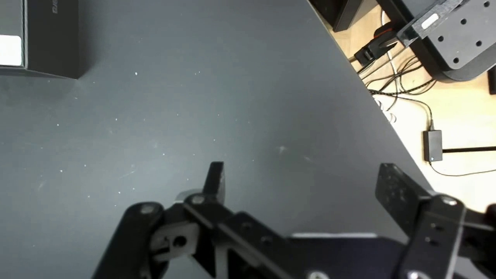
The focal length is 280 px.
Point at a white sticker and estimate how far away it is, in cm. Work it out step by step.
Pixel: (11, 42)
Edge pixels: (11, 35), (11, 65)
Size in pixels = 65 - 35 = 30 px
Real size: about 2.7 cm
Distance = focal length * real size / size in pixels = 280 * 2.7 / 30 = 25.2 cm
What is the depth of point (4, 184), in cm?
35.8
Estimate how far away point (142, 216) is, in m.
0.102
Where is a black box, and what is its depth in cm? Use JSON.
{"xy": [38, 21], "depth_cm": 27.7}
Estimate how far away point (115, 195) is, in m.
0.355
